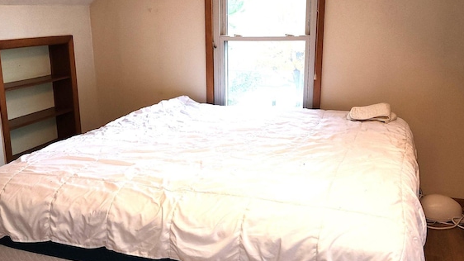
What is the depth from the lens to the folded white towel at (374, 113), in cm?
308.0
